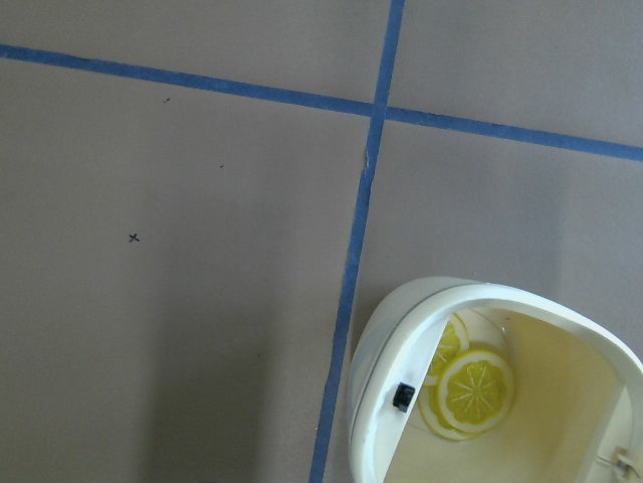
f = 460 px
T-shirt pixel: T-shirt not found
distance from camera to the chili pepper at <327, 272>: Chili pepper not visible
